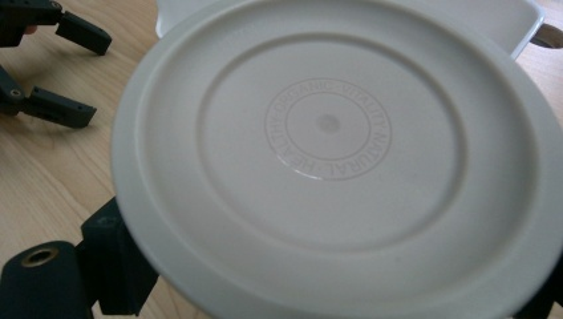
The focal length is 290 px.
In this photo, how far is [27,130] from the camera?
235mm

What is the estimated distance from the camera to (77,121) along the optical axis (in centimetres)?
22.2

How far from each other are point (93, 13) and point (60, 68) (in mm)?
96

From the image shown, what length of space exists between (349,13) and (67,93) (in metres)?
0.271

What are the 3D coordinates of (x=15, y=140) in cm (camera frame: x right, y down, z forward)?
(-21.2, -1.5, 22.9)

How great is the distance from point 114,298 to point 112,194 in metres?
0.160

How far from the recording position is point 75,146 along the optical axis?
0.740 feet

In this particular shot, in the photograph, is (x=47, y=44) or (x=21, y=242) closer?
(x=21, y=242)

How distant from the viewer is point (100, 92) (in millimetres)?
260

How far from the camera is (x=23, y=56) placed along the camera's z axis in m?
0.288

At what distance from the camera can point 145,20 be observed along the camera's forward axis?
32.5cm

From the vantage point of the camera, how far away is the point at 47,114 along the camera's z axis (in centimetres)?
21.0

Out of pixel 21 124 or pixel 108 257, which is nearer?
pixel 108 257

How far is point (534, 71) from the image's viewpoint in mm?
277

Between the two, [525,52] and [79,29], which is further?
[525,52]

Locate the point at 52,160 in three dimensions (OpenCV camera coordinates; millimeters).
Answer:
(-174, 1, 218)

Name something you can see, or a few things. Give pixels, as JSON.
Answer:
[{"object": "round white lid", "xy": [332, 153]}]

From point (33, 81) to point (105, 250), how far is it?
0.973 ft
